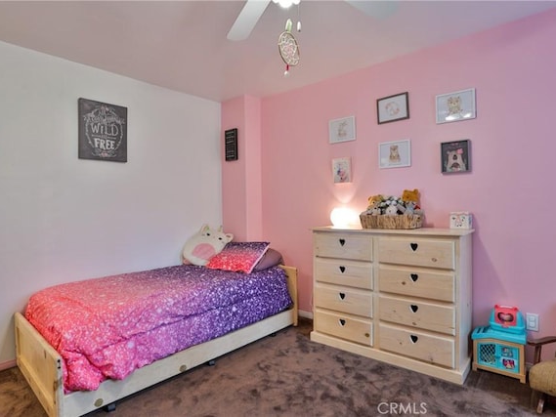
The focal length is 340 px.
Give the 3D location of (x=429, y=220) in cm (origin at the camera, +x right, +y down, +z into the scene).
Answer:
(118, 9, 267)

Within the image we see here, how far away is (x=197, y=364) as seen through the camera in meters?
2.37

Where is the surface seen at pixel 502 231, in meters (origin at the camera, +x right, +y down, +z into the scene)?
(1.54, 0.16, 2.35)

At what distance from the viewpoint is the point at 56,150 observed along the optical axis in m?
2.64

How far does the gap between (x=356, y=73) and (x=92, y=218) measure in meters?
2.62

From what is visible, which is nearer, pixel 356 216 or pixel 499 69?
pixel 499 69

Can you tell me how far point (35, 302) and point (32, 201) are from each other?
75 centimetres

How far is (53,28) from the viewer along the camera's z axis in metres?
2.22

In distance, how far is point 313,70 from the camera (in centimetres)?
299

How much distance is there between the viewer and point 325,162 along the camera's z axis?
3.26m

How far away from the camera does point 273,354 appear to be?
2.60m

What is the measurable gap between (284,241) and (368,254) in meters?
1.23

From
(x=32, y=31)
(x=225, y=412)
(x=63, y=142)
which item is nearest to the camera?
(x=225, y=412)

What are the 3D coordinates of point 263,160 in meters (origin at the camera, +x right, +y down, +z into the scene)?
(-0.16, -0.53, 3.77)

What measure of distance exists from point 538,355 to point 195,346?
2159 millimetres

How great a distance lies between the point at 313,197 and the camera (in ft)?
11.0

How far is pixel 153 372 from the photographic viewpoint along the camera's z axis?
212 centimetres

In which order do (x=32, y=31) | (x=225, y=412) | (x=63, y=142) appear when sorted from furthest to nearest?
(x=63, y=142)
(x=32, y=31)
(x=225, y=412)

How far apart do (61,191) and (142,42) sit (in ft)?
4.35

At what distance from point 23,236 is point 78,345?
118cm

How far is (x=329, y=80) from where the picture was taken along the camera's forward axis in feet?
10.5

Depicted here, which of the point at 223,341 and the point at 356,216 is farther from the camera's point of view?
the point at 356,216

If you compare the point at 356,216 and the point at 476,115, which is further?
the point at 356,216
